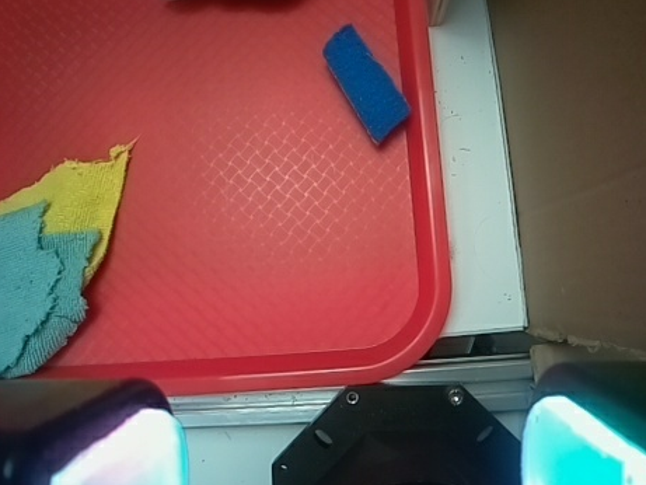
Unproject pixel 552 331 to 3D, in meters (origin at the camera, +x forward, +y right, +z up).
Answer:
(0.250, 0.128, -0.050)

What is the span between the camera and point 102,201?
302mm

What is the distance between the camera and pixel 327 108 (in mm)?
302

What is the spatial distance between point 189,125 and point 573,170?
23.2cm

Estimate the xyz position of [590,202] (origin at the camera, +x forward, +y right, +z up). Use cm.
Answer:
(20.1, 12.0, 1.8)

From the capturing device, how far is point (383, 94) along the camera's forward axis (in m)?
0.28

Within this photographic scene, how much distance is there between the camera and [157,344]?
0.30m

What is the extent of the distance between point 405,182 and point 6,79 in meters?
0.29

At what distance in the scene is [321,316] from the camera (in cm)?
29.2

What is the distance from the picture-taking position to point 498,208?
0.29m

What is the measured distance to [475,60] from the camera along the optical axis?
303 millimetres

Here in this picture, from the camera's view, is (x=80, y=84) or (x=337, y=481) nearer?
(x=337, y=481)

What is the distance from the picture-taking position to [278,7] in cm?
31.0

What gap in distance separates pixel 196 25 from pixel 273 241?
0.16 meters

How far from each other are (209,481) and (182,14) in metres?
0.31

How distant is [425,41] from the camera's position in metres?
0.29

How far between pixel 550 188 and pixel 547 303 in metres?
0.07

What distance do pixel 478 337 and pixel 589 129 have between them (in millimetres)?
144

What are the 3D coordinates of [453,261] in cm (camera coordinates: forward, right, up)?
(29.2, 8.3, -1.2)
